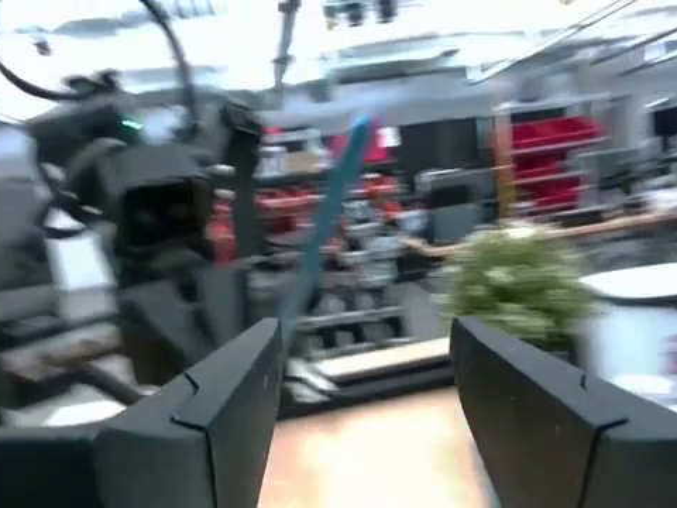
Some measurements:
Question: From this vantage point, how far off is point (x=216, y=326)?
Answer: 228 millimeters.

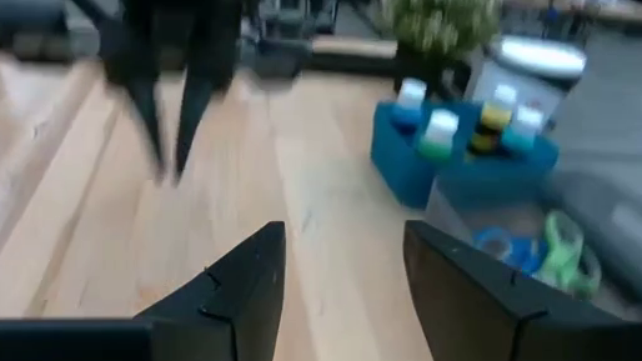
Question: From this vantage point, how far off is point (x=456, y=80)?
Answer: 752 millimeters.

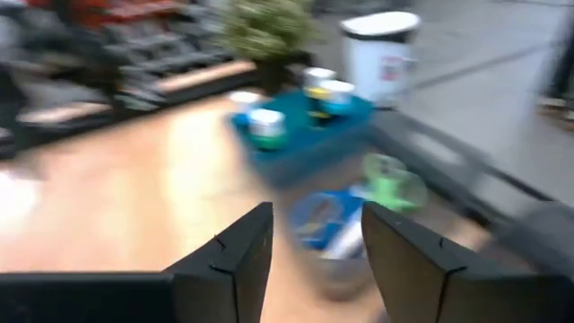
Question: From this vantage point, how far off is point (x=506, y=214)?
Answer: 277 millimeters.

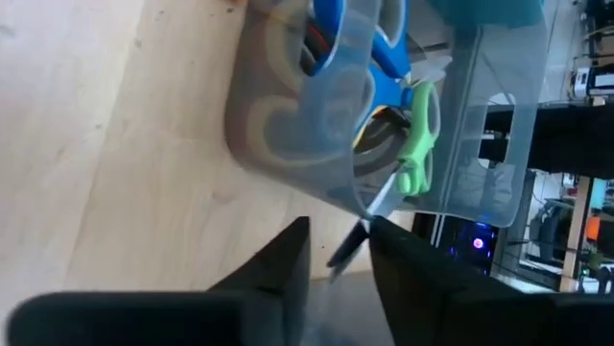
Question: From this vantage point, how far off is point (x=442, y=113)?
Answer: 285 millimeters.

